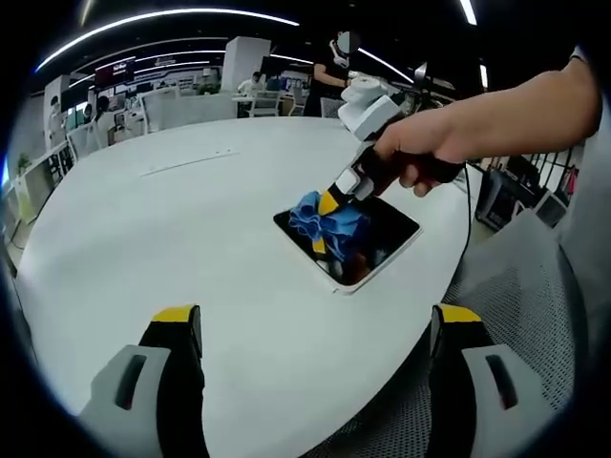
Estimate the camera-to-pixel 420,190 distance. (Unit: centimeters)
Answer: Around 23.1 cm.
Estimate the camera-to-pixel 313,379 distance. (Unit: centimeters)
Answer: Around 14.9 cm.
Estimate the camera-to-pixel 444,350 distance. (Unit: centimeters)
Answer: Around 6.4 cm.
